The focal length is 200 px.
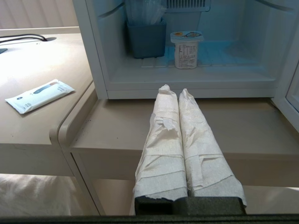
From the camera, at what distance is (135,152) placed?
13.25 inches

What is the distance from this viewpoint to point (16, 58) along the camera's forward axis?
2.376 feet

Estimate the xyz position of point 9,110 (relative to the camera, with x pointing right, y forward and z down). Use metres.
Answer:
(-0.303, 0.451, -0.004)

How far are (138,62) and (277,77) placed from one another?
0.286 metres

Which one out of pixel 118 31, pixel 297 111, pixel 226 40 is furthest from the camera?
pixel 226 40

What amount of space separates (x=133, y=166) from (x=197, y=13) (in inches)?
16.13

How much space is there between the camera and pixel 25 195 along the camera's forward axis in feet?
2.254

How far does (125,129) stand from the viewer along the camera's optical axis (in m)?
0.373

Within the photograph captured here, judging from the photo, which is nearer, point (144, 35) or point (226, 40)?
point (144, 35)

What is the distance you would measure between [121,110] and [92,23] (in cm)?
16.7

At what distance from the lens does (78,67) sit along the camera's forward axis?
2.012 ft

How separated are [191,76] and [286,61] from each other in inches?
6.42

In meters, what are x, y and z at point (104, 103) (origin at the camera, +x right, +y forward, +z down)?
(-0.096, 0.441, -0.017)

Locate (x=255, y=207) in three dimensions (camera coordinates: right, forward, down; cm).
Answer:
(31.0, 57.2, 28.0)

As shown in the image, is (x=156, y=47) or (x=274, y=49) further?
(x=156, y=47)

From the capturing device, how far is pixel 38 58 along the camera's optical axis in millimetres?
703

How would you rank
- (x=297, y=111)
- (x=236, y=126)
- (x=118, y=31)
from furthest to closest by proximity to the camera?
(x=118, y=31), (x=236, y=126), (x=297, y=111)

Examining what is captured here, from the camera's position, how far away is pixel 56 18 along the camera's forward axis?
3.041ft

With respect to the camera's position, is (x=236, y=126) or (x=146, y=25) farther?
(x=146, y=25)

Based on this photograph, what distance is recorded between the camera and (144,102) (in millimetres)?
434

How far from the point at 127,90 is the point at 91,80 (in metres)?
0.118

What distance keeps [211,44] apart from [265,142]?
12.37 inches

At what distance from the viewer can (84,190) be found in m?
0.462
